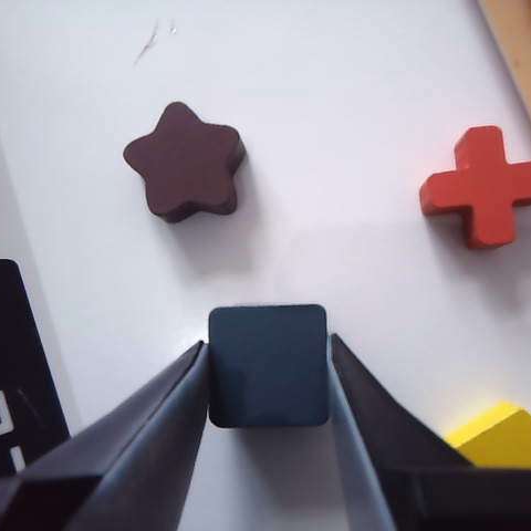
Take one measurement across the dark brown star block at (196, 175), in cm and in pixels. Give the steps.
Physical size ≈ 3.2 cm
Opposite edges: (164, 111), (215, 212)
Apparent size = sqrt((215 - 164)^2 + (212 - 111)^2) = 113 px
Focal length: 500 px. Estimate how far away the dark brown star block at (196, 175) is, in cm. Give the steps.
Distance = focal length * physical size / apparent size = 500 * 3.2 / 113 = 14.2 cm
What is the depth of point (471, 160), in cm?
13.8
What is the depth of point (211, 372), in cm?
13.1
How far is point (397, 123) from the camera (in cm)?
15.0
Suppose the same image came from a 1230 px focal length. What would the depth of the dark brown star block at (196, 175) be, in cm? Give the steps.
Distance = focal length * physical size / apparent size = 1230 * 3.2 / 113 = 34.8 cm
